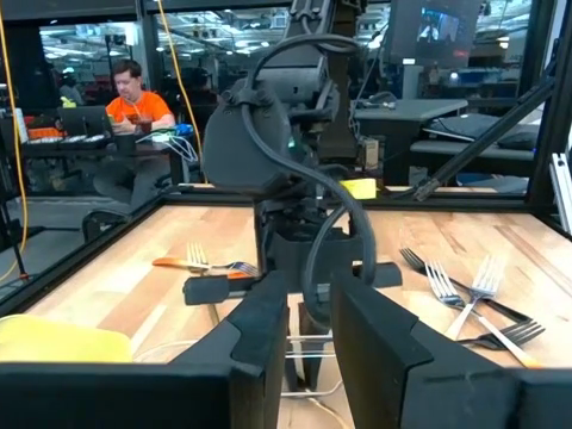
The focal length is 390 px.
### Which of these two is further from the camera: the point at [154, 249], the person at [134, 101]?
person at [134, 101]

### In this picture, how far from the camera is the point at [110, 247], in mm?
597

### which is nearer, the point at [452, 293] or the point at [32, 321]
point at [32, 321]

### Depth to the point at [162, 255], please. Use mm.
566

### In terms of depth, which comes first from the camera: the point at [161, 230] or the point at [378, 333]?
point at [378, 333]

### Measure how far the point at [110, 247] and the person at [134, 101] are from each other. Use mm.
2114

